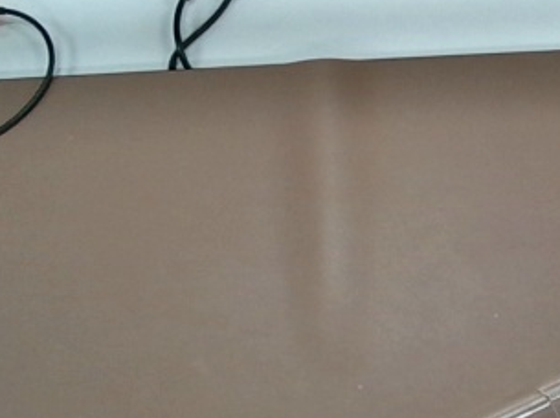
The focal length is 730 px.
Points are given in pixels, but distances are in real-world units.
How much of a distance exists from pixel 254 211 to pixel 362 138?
11.5cm

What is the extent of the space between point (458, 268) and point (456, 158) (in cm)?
10.0

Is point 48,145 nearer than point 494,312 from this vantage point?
No

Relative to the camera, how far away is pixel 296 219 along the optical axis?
622mm

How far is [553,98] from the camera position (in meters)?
0.637

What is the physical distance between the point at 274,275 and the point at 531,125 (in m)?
0.263

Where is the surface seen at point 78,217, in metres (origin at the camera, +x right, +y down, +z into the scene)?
(-0.169, 0.007, 0.651)

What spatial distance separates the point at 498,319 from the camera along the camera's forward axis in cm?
57.3

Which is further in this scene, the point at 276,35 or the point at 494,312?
the point at 276,35

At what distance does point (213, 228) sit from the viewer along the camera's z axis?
62.9 centimetres

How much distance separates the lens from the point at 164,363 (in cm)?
60.2

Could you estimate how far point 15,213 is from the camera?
663 mm

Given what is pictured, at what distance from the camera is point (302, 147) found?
2.124 ft

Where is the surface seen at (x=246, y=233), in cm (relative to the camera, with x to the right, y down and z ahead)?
(-2.7, 2.1, 62.4)

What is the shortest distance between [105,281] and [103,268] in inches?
0.44

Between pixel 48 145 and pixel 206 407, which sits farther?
pixel 48 145

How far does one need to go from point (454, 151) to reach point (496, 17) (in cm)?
14.0

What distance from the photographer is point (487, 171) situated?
2.018ft

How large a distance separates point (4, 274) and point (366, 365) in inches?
12.19

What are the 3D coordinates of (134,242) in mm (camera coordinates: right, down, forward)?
(-120, 28, 635)

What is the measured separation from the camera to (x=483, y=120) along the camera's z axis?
0.636 metres
